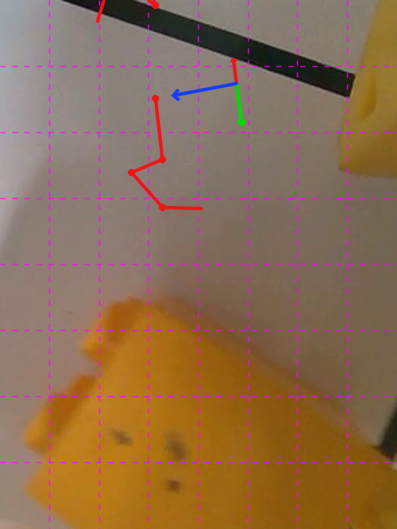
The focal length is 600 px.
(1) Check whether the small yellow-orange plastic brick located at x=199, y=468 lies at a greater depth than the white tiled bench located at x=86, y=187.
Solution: No.
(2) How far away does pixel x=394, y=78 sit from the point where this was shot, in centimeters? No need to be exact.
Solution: About 8 cm.
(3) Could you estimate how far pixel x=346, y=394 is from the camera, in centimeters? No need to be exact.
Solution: About 11 cm.
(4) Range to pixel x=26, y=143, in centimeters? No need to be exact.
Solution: About 11 cm.
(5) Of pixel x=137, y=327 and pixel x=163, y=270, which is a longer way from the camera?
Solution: Pixel x=163, y=270.
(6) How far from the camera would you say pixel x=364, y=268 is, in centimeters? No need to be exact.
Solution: About 11 cm.
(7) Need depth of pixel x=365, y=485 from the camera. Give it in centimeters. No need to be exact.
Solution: About 7 cm.
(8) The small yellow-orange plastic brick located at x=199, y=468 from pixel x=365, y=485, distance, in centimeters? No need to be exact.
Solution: About 2 cm.
